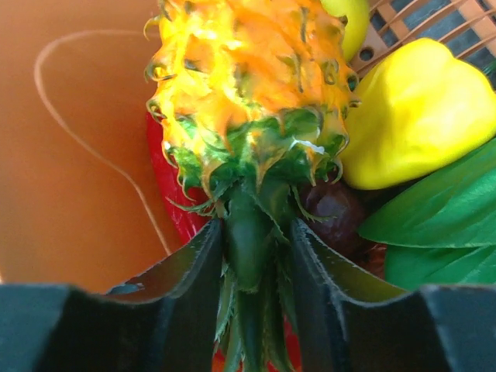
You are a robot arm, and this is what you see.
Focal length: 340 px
<question>How far does the pineapple at [253, 75] sit from the gripper fingertips? No need to be exact.</question>
<answer>approximately 7 centimetres</answer>
